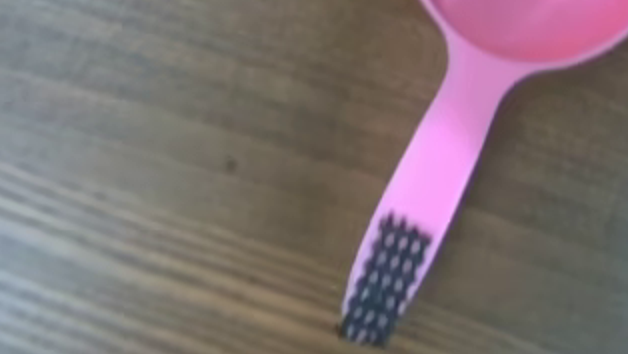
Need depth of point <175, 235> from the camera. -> 8.5 inches
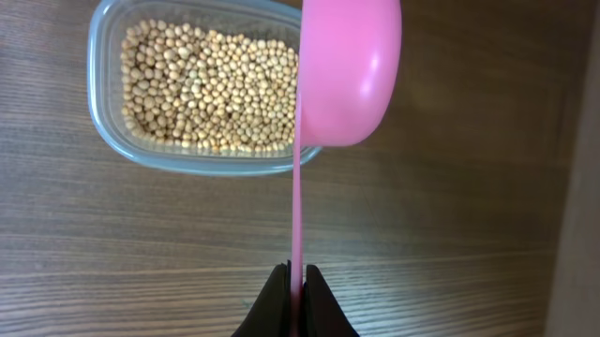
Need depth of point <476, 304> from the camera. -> 15.5 inches
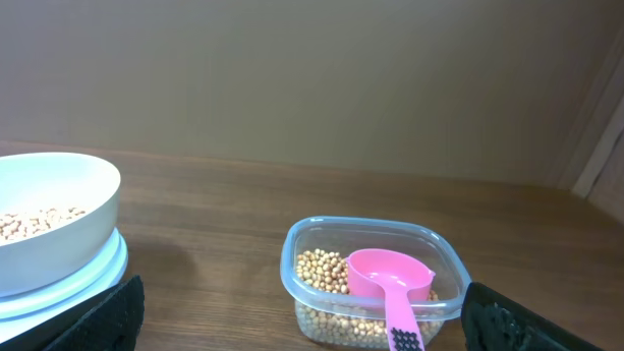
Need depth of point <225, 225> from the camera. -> 17.2 inches
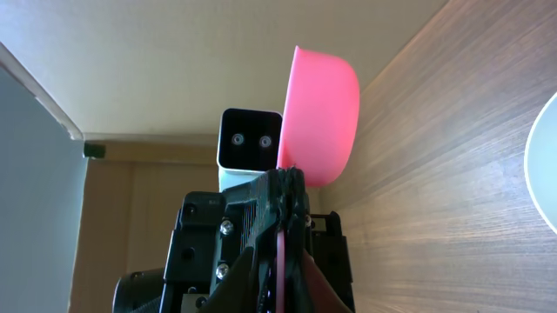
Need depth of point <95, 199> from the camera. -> 33.3 inches
